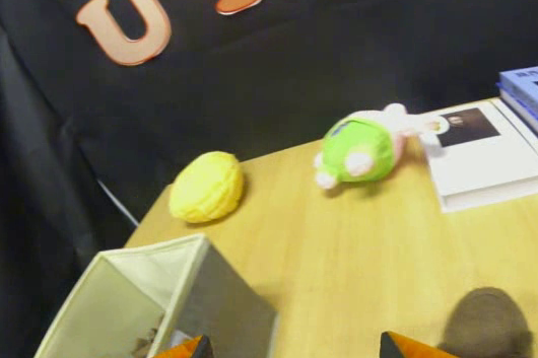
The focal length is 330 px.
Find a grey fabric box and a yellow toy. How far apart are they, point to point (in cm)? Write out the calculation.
Grey fabric box: pixel (150, 299), depth ≈ 41.7 cm
Yellow toy: pixel (209, 181), depth ≈ 61.9 cm
Offset across the image ≈ 20.7 cm
Depth offset = 61.9 − 41.7 = 20.2 cm
Total distance = √(offset across the image² + depth offset²) = √(20.7² + 20.2²) = 28.9 cm
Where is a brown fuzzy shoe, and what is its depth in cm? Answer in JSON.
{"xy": [484, 338], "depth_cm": 21.9}
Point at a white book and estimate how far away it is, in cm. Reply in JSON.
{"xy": [489, 170], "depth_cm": 40.1}
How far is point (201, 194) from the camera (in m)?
0.611
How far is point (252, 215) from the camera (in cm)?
62.4
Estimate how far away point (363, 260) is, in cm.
42.4
